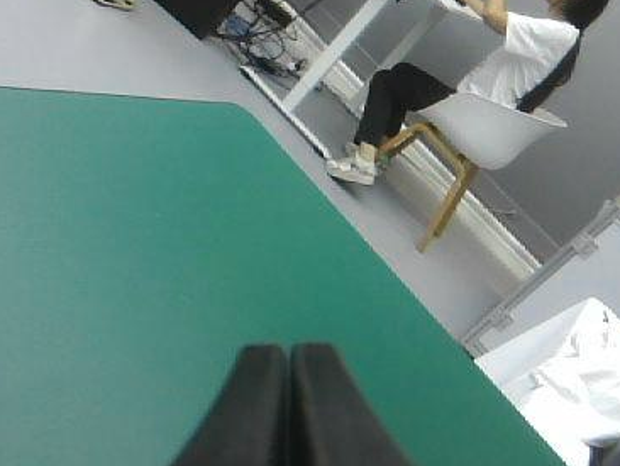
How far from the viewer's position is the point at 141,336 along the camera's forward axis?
0.508 meters

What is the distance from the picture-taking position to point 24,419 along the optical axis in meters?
0.404

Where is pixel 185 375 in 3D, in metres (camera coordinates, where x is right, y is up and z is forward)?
(-0.075, -0.085, 0.508)

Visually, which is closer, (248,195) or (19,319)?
(19,319)

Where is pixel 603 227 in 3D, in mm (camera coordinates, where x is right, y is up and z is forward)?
(912, 18, 2649)

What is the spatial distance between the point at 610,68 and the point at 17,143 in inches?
139.63

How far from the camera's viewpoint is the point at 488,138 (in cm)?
313.2

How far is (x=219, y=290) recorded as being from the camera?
60.4cm

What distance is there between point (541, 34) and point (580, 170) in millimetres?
957

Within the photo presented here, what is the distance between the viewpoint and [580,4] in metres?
3.138

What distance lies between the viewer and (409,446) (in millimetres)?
631

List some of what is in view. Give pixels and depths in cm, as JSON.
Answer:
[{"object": "teal-green tabletop", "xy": [5, 329], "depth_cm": 43.5}]

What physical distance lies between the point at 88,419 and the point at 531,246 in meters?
3.682

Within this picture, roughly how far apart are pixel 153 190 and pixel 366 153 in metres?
2.659

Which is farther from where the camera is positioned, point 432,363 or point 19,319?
point 432,363

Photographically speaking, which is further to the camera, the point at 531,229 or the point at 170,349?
the point at 531,229

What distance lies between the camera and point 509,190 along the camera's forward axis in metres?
3.932

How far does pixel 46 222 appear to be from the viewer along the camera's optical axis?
0.522 m
